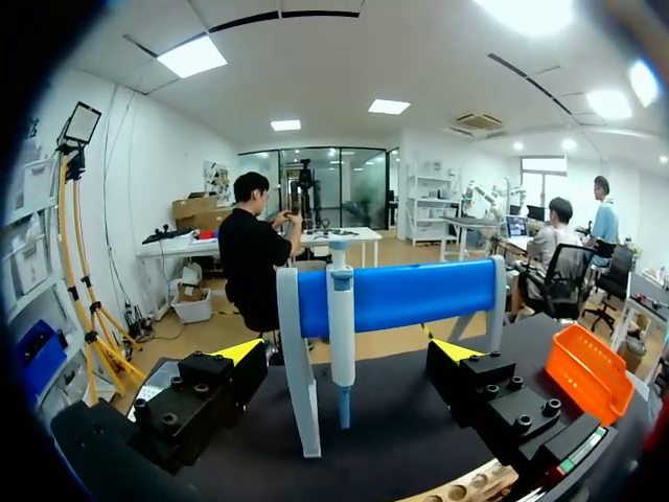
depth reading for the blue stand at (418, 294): 0.24m
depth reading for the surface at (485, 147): 4.14m
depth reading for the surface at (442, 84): 1.94m
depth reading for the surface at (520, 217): 1.68m
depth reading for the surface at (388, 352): 1.51m
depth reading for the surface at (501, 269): 0.26m
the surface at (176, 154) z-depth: 2.26m
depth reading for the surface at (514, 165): 4.31m
